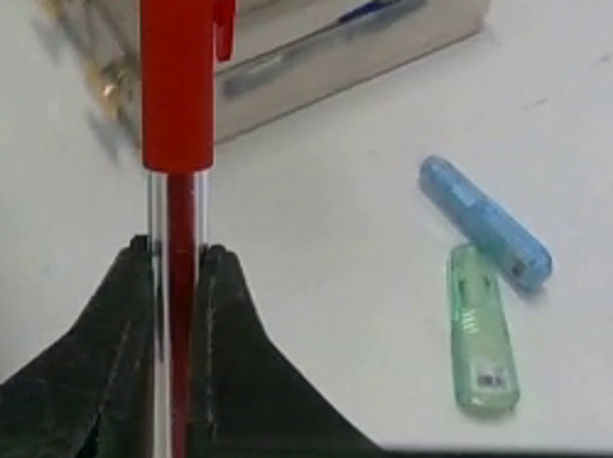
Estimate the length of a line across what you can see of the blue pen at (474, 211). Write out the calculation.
Real span ≈ 8.5 cm
Endpoints: (424, 161), (544, 280)
Span in pixels = √((544 − 424)² + (280 − 161)²) = 169 px
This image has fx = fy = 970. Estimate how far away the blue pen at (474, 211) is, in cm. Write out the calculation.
Depth = focal length × real span ÷ span in pixels = 970 × 8.5 ÷ 169 = 48.8 cm
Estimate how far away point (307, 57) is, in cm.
53.8
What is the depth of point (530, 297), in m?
0.47
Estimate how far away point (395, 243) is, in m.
0.48
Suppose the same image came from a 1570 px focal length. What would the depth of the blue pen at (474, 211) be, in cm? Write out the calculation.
Depth = focal length × real span ÷ span in pixels = 1570 × 8.5 ÷ 169 = 79.0 cm
